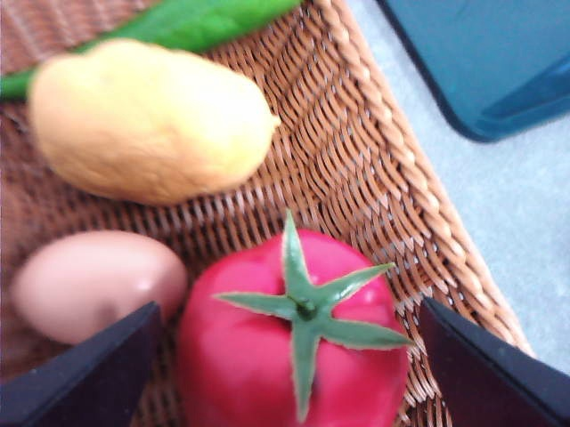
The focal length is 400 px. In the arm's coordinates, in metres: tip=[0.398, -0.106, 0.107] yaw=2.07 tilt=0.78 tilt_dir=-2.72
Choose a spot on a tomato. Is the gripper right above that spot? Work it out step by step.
Tomato: pixel (292, 354)
Going straight down, the gripper lands at: (294, 311)
Offset right in the image ≈ 0.000 m
Offset up in the image ≈ -0.013 m
Image right, in the arm's axes = (cos(yaw), sin(yaw)) = (cos(2.07), sin(2.07)) = (-0.479, 0.878)
Image up, in the arm's axes = (-sin(yaw), cos(yaw)) = (-0.878, -0.479)
Move = offset right · image right + offset up · image up = 0.000 · (-0.479, 0.878) + (-0.013) · (-0.878, -0.479) = (0.011, 0.006) m
Target = tip + move = (0.398, -0.106) + (0.011, 0.006) = (0.409, -0.100) m
Length of the move = √(0.011² + 0.006²) = 0.013 m
Lined up (within 0.02 m)? 0.013 < 0.02, so yes
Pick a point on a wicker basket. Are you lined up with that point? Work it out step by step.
Wicker basket: pixel (383, 170)
Going straight down, the gripper lands at: (294, 311)
Offset right in the image ≈ 0.040 m
Offset up in the image ≈ 0.063 m
Image right, in the arm's axes = (cos(yaw), sin(yaw)) = (cos(2.07), sin(2.07)) = (-0.479, 0.878)
Image up, in the arm's axes = (-sin(yaw), cos(yaw)) = (-0.878, -0.479)
Move = offset right · image right + offset up · image up = 0.040 · (-0.479, 0.878) + 0.063 · (-0.878, -0.479) = (-0.074, 0.005) m
Target = tip + move = (0.398, -0.106) + (-0.074, 0.005) = (0.324, -0.101) m
Length of the move = √((-0.074)² + 0.005²) = 0.074 m
Lined up (within 0.02 m)? 0.074 ≥ 0.02, so no
